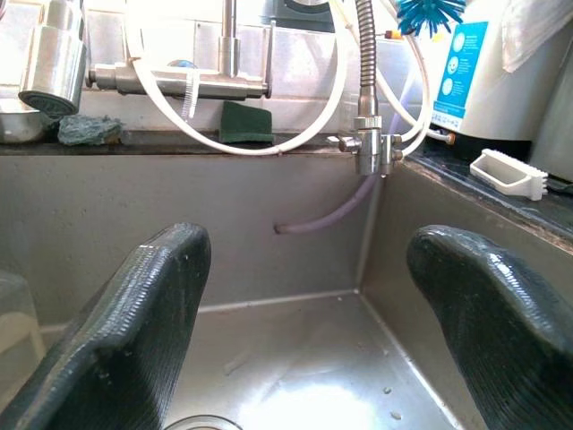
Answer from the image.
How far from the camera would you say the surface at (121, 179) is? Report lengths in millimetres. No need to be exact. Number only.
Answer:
366
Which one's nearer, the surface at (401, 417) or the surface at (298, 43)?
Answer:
surface at (401, 417)
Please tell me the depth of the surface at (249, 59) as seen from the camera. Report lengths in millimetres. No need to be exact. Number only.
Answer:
391
